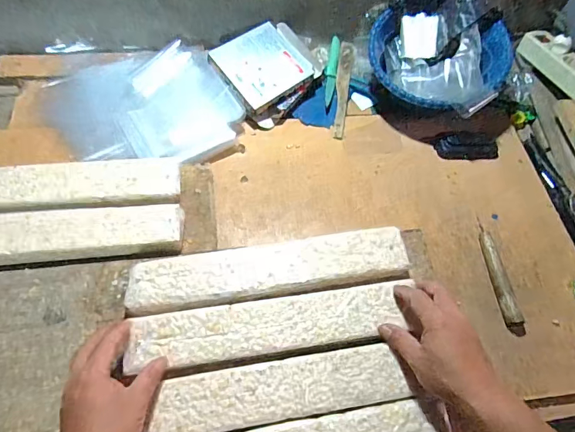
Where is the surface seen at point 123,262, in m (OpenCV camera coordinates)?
(-0.227, 0.064, 0.563)

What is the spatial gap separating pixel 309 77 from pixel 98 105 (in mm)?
381

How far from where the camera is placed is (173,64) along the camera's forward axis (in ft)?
2.40

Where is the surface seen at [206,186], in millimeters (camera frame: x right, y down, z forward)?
(-130, -47, 651)

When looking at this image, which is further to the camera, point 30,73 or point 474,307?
point 30,73

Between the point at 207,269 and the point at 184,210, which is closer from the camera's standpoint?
the point at 207,269

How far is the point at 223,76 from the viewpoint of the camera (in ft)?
2.34

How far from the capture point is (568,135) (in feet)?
2.44

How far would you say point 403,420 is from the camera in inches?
17.88

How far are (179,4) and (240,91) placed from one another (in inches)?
8.27

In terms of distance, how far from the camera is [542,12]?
794 mm

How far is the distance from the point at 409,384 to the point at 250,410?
186 mm

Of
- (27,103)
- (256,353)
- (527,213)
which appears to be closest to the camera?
(256,353)

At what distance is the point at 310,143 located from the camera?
737 mm

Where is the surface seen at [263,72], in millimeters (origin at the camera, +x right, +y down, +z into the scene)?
(-42, -254, 720)

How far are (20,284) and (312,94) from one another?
55.6cm

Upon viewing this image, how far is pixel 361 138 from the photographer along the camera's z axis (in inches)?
29.45

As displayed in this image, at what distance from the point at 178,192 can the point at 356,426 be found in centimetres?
39.8

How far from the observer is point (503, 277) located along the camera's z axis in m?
0.60

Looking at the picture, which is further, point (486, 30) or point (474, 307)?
point (486, 30)

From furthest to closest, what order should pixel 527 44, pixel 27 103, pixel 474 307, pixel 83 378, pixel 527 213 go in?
pixel 527 44 > pixel 27 103 > pixel 527 213 > pixel 474 307 > pixel 83 378

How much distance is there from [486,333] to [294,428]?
0.31m

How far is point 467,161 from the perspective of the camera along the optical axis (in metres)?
0.72
